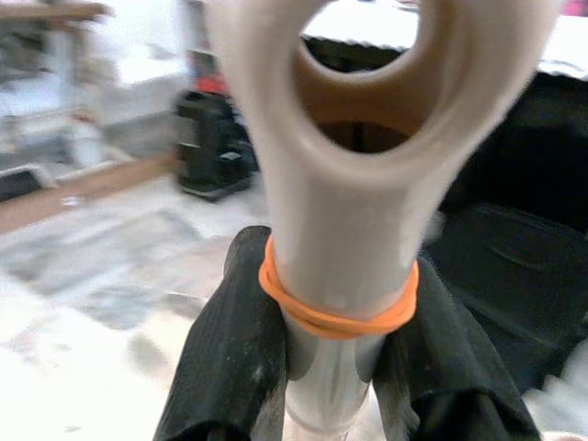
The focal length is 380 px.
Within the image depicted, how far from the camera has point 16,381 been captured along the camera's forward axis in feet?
2.934

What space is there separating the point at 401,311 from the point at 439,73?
0.041 meters

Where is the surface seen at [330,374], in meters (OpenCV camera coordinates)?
(0.006, 0.030, 0.071)

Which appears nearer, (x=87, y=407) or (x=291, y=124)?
(x=291, y=124)

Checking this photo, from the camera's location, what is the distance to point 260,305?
6.4 cm

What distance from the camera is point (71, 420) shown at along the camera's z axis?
0.829 meters

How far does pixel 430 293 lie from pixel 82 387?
105.1cm

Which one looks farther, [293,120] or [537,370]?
[537,370]

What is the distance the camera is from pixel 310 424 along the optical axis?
0.095 meters

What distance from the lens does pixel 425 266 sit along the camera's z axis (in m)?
0.078

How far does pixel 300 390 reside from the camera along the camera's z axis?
8.2 cm

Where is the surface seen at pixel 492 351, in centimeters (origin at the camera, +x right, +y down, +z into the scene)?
(3.4, 2.3, 6.4)

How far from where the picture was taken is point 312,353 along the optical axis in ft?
0.218

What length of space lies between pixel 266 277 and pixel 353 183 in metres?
0.023

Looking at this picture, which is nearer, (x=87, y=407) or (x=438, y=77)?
(x=438, y=77)

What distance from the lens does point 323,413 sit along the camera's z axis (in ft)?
0.291

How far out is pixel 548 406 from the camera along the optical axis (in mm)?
881

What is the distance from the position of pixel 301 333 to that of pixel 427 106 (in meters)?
0.047

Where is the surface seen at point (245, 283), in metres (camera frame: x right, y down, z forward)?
(-0.009, 0.012, 0.069)

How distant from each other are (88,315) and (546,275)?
121.6 centimetres

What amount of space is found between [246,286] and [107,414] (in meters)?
0.976
